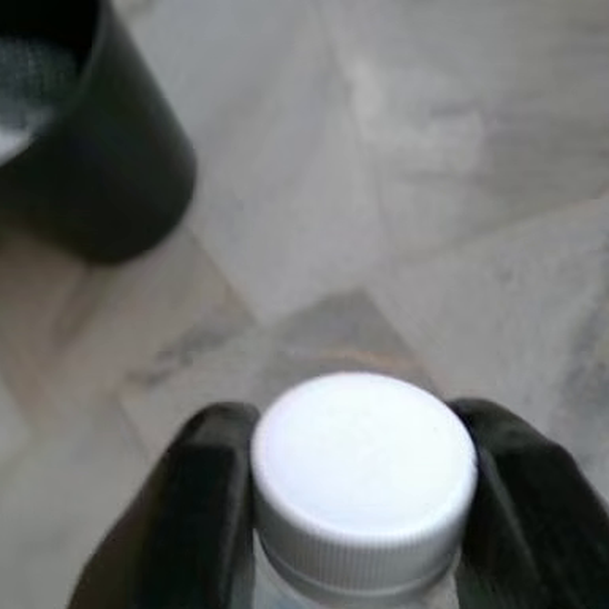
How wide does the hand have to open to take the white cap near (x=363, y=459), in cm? 2.5 cm
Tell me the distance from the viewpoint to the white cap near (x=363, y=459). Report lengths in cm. 8.0 cm
